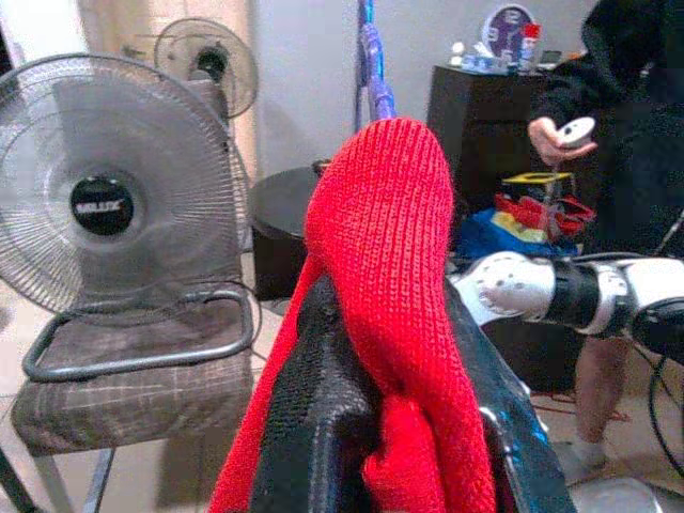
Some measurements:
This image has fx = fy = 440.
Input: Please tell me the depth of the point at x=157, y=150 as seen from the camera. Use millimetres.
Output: Somewhere near 744 mm.
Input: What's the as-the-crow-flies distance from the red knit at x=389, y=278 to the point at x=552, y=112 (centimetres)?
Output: About 86.1 cm.
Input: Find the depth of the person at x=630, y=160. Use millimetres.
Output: Maybe 749 mm.
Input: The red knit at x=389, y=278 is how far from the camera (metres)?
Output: Maybe 0.060 m.
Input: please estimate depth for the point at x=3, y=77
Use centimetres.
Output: Depth: 65.3 cm.
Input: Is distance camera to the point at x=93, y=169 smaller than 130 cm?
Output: Yes.
